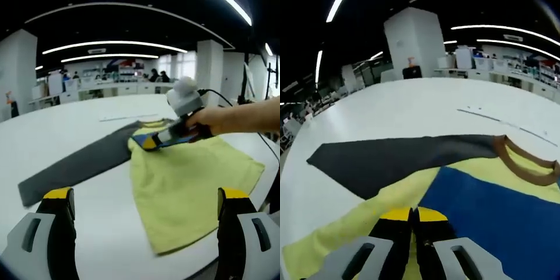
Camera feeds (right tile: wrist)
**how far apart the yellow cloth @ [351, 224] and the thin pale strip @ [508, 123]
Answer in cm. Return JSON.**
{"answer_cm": 34.1}

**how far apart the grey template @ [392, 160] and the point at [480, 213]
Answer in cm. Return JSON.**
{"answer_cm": 14.7}

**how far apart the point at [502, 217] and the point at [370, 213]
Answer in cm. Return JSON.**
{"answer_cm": 14.0}

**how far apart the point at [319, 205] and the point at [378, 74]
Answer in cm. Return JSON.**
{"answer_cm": 577.4}

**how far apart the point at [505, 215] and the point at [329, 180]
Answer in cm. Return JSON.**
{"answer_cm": 26.9}

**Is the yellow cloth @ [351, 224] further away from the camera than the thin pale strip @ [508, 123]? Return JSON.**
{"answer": false}

